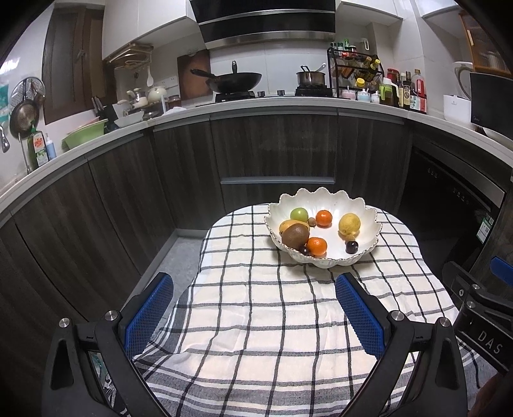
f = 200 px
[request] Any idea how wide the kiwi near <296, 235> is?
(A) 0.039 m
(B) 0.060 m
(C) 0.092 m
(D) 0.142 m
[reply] B
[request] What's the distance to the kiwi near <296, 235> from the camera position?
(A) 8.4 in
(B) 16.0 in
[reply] B
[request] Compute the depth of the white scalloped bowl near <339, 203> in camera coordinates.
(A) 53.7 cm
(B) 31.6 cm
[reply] A
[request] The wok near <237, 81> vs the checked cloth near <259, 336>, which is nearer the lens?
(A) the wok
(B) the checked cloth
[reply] B
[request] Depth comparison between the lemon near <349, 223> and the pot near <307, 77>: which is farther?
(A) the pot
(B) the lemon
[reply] A
